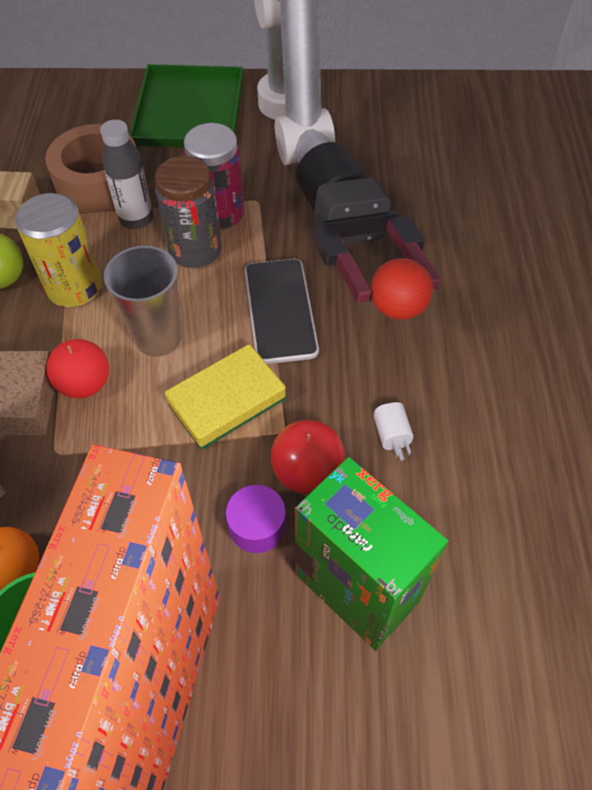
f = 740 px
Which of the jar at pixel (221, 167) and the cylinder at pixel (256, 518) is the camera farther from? the jar
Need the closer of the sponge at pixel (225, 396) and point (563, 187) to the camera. the sponge at pixel (225, 396)
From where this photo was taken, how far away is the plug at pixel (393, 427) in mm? 749 mm
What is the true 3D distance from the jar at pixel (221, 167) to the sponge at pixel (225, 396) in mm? 275 mm
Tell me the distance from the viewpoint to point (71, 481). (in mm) 751 mm
